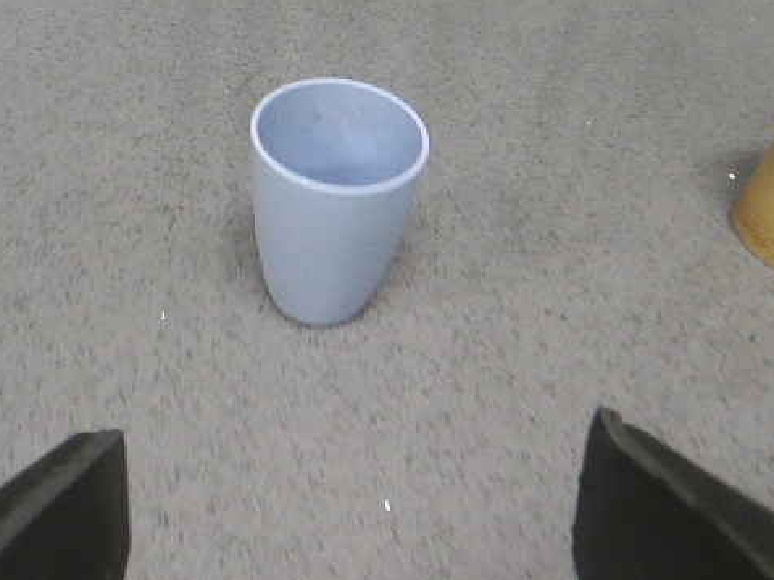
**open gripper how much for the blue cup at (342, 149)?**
roughly 6.9 cm

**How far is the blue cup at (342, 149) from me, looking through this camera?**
roughly 39.1 cm

